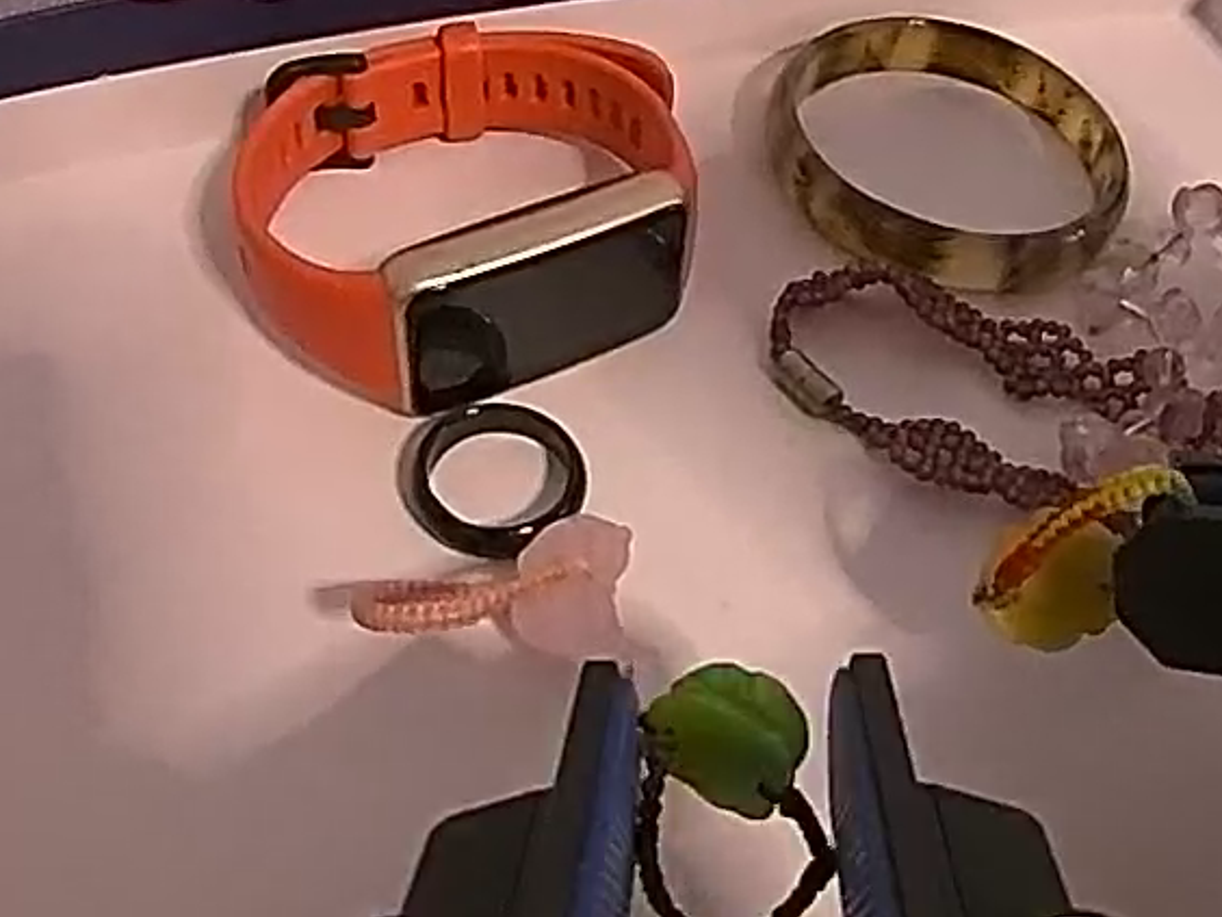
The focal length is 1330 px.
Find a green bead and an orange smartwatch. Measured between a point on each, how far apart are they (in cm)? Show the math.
Green bead: at (735, 738), depth ≈ 12.1 cm
Orange smartwatch: at (495, 306), depth ≈ 16.6 cm
Gap in the image plane ≈ 5.2 cm
Depth gap = 16.6 − 12.1 = 4.5 cm
Straight-line distance = √(gap in the image plane² + depth gap²) = √(5.2² + 4.5²) = 6.9 cm
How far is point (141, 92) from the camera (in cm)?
19.2
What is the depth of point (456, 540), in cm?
16.1
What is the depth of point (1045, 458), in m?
0.184
